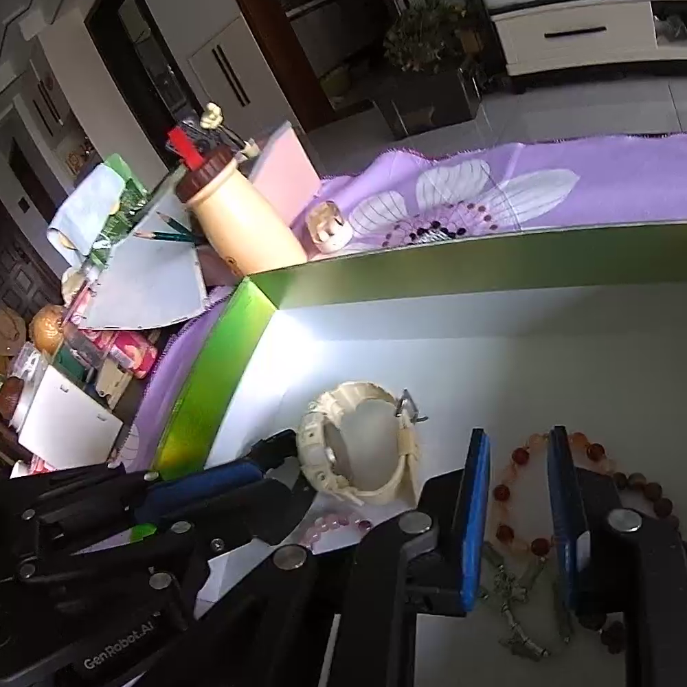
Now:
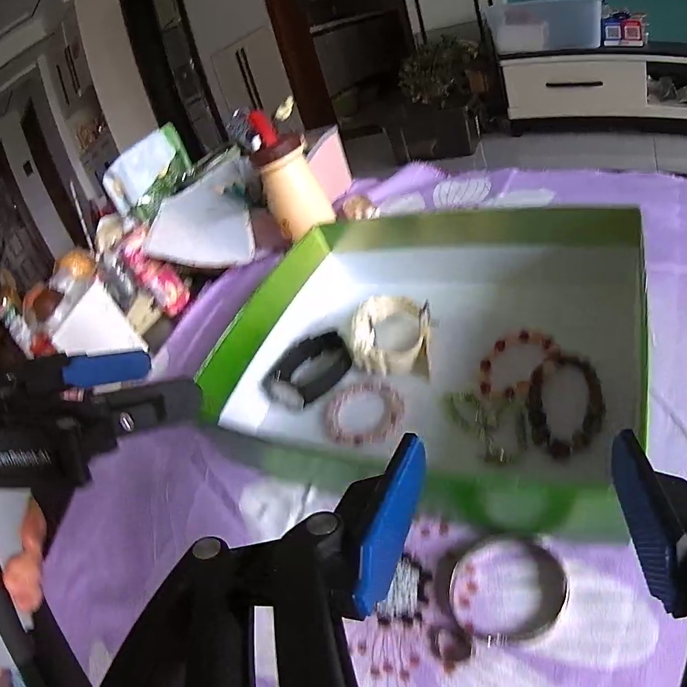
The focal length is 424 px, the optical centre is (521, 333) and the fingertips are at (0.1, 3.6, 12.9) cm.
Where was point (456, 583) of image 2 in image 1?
out of view
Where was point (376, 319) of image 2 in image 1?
[339, 417]
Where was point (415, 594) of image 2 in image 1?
out of view
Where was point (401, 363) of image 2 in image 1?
[377, 495]
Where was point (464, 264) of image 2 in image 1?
[462, 313]
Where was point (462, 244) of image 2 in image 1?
[457, 287]
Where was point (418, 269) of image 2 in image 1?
[398, 325]
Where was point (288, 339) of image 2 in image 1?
[242, 434]
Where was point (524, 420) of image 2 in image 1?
[565, 597]
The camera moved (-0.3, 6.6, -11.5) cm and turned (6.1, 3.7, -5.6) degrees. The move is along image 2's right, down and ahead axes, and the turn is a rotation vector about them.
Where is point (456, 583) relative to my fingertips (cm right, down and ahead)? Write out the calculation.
Same point in image 1: out of view, so can't triangulate
Depth by eye ≈ 18.9 cm
Right of the camera ≈ -3.3 cm
Down from the camera ≈ 12.9 cm
Offset = (right, down, depth) − fingertips = (-3.3, 12.9, 18.9) − (0.1, 3.6, 12.9) = (-3.4, 9.3, 6.0) cm
Between the fingers? no
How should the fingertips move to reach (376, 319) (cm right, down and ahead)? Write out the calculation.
Same point in image 1: (339, 417)
Lens distortion: large, but it has little effect on this depth
With the camera's turn undone = (339, 417) rotated by (-6.1, -3.7, 5.6) degrees = (290, 448)
Disparity in y = 448 − 319 = 129 px
Pixels from centre = 448 − 333 = 115 px
Depth = (focal length × move down − pixels from centre × move ahead) ÷ disparity = (424 × 6.6 − 115 × (-11.5)) ÷ 129 = (2798.4 − (-1322.5)) ÷ 129 = 4120.9 ÷ 129 = 31.9 cm
Right of the camera ≈ -11.3 cm
Down from the camera ≈ -1.1 cm
Offset = (right, down, depth) − fingertips = (-11.3, -1.1, 31.9) − (0.1, 3.6, 12.9) = (-11.4, -4.7, 19.0) cm
Between the fingers? no
